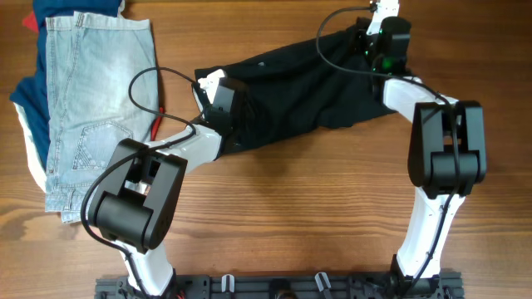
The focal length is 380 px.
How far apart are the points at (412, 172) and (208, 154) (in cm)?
33.4
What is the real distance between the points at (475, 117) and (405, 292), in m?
0.341
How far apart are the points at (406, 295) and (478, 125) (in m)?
0.338
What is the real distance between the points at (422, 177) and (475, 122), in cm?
10.9
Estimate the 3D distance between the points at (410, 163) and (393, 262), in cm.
23.4
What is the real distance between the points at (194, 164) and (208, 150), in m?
0.050
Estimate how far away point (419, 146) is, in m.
0.557
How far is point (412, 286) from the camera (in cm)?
67.8
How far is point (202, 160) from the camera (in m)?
0.643
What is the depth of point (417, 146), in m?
0.563
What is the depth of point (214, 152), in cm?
67.1
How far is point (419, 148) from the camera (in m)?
0.557
